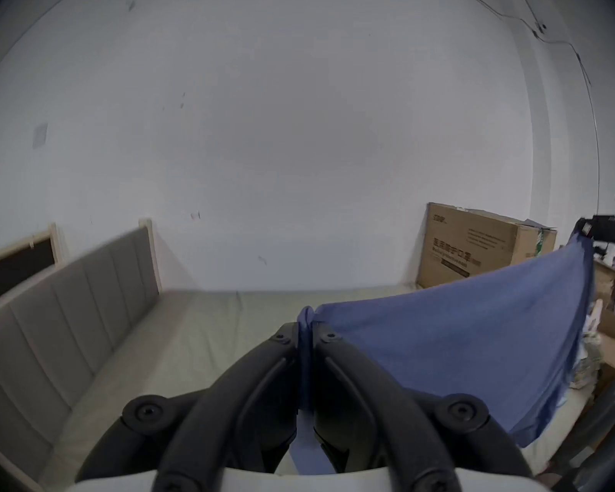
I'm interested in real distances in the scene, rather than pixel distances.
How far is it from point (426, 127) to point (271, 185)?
36.98 inches

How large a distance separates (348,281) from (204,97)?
1.228 metres

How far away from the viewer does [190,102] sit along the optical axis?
81.0 centimetres

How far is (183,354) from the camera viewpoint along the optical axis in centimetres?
62.8

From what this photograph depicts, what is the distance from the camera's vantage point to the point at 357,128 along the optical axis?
0.973 meters

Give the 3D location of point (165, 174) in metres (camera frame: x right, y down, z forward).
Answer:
(-0.698, -0.343, 0.893)

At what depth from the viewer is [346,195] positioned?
1069 mm

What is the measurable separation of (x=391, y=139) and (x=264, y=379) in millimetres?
1213

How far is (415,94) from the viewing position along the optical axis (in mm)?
944

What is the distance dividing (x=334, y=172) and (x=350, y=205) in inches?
7.37

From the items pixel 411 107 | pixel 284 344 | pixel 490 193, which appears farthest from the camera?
pixel 490 193

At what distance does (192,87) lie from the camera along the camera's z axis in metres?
0.785

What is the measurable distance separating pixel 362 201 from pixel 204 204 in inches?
31.40

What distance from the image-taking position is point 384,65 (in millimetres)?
876

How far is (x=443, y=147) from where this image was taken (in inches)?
41.72

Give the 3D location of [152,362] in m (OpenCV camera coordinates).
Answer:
(-0.522, 0.407, 0.554)

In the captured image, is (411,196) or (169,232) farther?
(411,196)

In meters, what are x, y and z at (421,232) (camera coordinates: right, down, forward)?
(0.685, -0.072, 1.204)

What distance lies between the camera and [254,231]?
1051 mm

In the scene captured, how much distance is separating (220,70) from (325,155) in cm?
69.4

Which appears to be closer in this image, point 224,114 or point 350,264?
point 224,114

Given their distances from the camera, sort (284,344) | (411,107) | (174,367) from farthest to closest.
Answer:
(411,107) > (174,367) > (284,344)
